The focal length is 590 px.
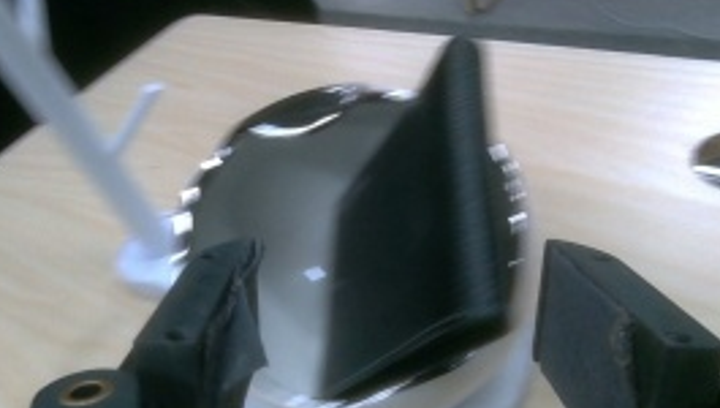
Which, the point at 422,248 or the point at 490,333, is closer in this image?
the point at 490,333

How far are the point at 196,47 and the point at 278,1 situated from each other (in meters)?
0.962

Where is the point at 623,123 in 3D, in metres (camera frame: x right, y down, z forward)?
(0.155, -0.047, 0.356)

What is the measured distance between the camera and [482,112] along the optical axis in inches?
7.27

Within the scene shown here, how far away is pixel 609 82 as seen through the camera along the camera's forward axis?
1.265 feet

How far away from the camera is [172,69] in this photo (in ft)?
1.811

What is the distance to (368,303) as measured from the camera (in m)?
0.194

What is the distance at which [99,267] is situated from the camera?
14.79 inches

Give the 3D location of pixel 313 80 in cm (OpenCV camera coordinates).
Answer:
(-3.7, -9.6, 46.9)

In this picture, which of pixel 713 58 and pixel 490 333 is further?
pixel 713 58

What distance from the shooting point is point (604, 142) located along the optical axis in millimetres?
347

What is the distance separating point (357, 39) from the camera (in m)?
0.498

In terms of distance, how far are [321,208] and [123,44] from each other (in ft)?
3.511

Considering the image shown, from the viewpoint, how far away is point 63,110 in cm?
28.3

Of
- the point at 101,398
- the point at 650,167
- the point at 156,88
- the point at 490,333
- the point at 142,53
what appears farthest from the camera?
the point at 142,53

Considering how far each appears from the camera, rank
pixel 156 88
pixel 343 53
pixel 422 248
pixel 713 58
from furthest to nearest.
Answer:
pixel 713 58 > pixel 343 53 > pixel 156 88 > pixel 422 248

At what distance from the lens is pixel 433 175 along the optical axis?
183 millimetres

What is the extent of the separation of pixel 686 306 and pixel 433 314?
158 mm

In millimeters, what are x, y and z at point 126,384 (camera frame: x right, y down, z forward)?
(-27, 21, 65)

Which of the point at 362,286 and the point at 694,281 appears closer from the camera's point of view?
the point at 362,286

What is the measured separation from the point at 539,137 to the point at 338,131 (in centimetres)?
18.3

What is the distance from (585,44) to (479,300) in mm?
1582

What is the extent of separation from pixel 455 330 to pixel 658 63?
313 millimetres
